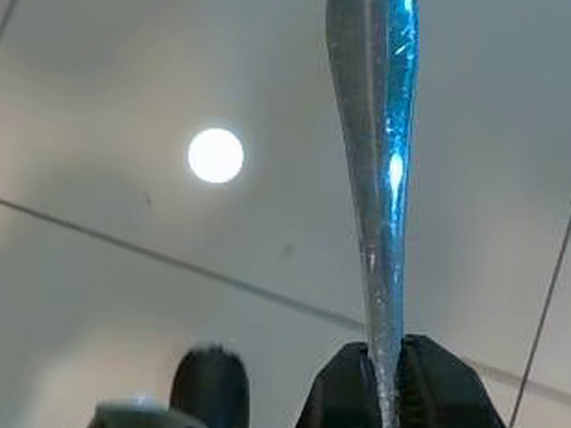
(1) Who is nearer to the camera, the shiny silver utensil handle at (x=374, y=113) or the spot at (x=523, y=321)?
A) the shiny silver utensil handle at (x=374, y=113)
B) the spot at (x=523, y=321)
Solution: A) the shiny silver utensil handle at (x=374, y=113)
(2) From the camera's point of view, which is nearer: the spot at (x=562, y=139) or the spot at (x=411, y=371)?
A) the spot at (x=562, y=139)
B) the spot at (x=411, y=371)
Solution: B) the spot at (x=411, y=371)
(3) How far from the shiny silver utensil handle at (x=374, y=113) is the spot at (x=562, y=139)?
A) 10.5 cm
B) 65.8 cm
C) 35.7 cm
D) 19.4 cm
Solution: B) 65.8 cm
(4) What's the distance to the spot at (x=270, y=404) from the camera position?
A) 45.8 cm
B) 32.0 cm
C) 94.1 cm
D) 65.7 cm
Solution: D) 65.7 cm
(5) From where this photo was taken, how far away is the spot at (x=265, y=327)?
A) 66.5 cm
B) 121.4 cm
Solution: A) 66.5 cm
(6) Is the spot at (x=130, y=309) in front of the spot at (x=398, y=106), as seen from the camera?
A) No
B) Yes
Solution: A) No
